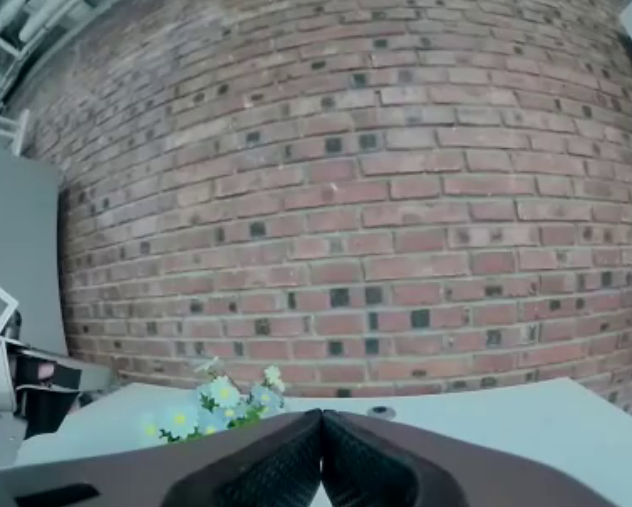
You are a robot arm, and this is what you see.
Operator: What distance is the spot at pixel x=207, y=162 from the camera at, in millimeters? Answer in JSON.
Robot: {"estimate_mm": 645}
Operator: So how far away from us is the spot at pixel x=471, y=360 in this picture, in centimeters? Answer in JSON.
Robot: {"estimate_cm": 48.9}
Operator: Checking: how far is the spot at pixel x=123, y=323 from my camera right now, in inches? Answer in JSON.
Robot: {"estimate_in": 26.7}
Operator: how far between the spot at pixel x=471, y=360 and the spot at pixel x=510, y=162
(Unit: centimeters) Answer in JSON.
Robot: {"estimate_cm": 47.6}
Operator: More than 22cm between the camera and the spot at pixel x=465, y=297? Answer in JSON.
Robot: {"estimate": true}
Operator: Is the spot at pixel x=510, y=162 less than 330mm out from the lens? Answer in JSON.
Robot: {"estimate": false}
